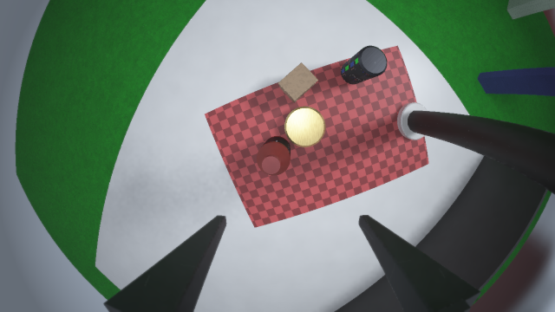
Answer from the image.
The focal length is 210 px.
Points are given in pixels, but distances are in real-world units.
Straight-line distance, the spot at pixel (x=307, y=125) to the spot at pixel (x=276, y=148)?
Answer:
Approximately 4 in.
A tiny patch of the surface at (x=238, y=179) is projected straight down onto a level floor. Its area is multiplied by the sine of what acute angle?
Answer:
Approximately 90°.
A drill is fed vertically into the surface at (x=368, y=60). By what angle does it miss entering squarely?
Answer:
Approximately 0°.
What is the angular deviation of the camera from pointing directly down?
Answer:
Approximately 13°.
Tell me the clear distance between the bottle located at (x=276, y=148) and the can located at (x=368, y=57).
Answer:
Approximately 7 in.
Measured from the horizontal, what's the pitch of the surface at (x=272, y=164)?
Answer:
Approximately 0°.
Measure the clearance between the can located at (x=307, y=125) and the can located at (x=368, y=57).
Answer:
Approximately 4 in.
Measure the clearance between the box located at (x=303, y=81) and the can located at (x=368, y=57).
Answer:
Approximately 3 in.
